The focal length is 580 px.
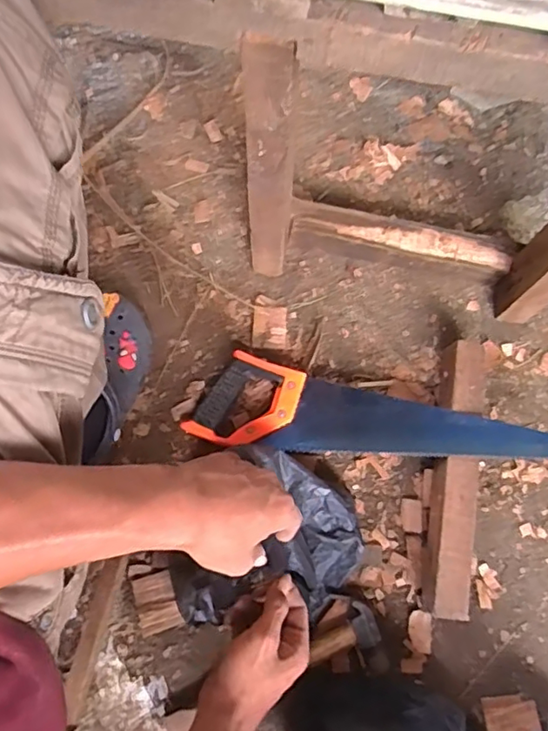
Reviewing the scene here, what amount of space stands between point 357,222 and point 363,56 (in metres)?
0.347

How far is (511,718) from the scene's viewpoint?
0.636m

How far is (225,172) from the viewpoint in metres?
0.822

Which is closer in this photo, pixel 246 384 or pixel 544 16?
pixel 544 16

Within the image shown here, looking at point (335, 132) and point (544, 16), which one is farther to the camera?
point (335, 132)

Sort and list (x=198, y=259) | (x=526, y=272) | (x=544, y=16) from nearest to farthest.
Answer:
(x=544, y=16) < (x=526, y=272) < (x=198, y=259)

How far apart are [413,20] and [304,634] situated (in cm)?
49.0

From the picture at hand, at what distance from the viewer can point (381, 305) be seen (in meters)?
0.774

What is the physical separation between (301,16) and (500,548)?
1.978ft

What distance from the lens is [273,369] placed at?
2.398 feet

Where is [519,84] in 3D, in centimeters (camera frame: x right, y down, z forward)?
(17.1, -19.6, 40.3)

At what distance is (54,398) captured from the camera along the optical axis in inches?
13.70

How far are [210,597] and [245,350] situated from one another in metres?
0.299

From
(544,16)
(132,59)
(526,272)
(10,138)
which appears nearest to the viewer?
(10,138)

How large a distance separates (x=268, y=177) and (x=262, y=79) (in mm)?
127

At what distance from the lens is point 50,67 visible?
327mm

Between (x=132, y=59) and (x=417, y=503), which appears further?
(x=132, y=59)

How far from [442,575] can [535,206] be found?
531 millimetres

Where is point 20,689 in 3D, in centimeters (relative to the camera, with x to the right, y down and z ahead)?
(-13.6, 17.4, 31.1)

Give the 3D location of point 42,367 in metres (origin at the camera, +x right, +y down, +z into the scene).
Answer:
(-0.132, 0.001, 0.329)

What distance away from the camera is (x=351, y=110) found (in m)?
0.864

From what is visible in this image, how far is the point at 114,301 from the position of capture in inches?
27.81

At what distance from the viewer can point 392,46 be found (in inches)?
15.16
